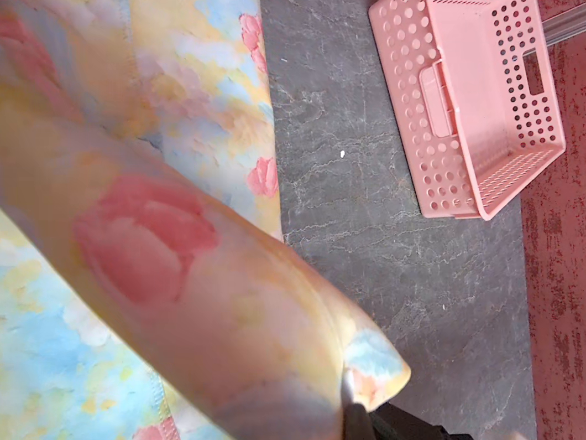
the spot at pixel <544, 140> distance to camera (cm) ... 57.4
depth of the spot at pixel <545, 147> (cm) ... 56.8
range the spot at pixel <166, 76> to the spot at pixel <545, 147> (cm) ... 59.0
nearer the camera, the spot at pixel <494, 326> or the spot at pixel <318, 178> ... spot at pixel <318, 178>
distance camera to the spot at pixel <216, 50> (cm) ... 27.0
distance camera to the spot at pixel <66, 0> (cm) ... 22.8
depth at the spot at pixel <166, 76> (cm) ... 25.1
